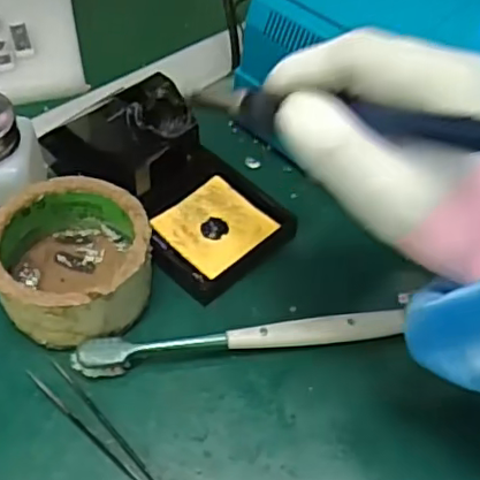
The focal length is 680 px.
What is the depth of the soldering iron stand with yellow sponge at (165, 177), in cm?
39.3
